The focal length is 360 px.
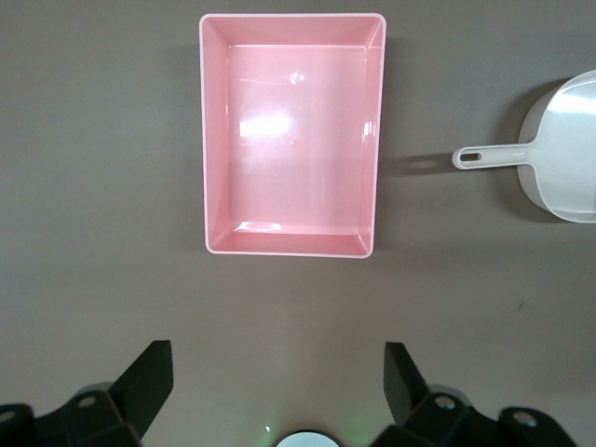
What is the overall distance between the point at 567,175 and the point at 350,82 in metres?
0.38

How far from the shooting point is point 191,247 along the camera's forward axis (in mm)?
625

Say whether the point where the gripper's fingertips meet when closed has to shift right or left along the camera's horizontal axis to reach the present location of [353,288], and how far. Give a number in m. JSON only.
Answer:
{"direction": "right", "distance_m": 0.102}

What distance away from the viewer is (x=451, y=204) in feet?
1.96

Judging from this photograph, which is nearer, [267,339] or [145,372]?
[145,372]

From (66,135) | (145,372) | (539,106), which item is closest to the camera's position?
(145,372)

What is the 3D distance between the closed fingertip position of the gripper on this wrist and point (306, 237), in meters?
0.43

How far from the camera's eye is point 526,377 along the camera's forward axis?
0.65 meters

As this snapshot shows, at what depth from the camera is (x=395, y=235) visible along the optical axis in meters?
0.61

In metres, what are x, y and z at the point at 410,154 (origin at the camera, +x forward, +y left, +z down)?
(0.584, -0.177, -0.119)

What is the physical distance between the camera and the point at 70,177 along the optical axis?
61.0cm

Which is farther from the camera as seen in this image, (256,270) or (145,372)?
(256,270)

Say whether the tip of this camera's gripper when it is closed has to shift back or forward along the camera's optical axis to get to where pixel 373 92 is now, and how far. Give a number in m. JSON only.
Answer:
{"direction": "forward", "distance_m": 0.356}

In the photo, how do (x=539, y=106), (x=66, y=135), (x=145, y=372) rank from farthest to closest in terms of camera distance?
(x=66, y=135) > (x=539, y=106) > (x=145, y=372)

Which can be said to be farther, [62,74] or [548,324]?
[548,324]

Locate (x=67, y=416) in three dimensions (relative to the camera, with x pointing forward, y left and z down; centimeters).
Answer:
(9.9, 6.4, 5.2)

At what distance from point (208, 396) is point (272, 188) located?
41.2cm

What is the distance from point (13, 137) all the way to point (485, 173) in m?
0.79

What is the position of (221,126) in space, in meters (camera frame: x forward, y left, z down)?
(0.552, 0.122, -0.155)

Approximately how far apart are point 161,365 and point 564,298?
2.310ft

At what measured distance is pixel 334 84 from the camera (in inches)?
22.28

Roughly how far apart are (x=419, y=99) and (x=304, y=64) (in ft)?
0.62

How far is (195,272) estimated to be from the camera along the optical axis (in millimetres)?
633

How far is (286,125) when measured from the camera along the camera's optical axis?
580 mm

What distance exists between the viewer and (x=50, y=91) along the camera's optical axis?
23.00 inches

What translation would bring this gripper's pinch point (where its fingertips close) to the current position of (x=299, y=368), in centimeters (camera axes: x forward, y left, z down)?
(49.7, -0.8, 19.6)

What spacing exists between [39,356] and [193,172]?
1.526 feet
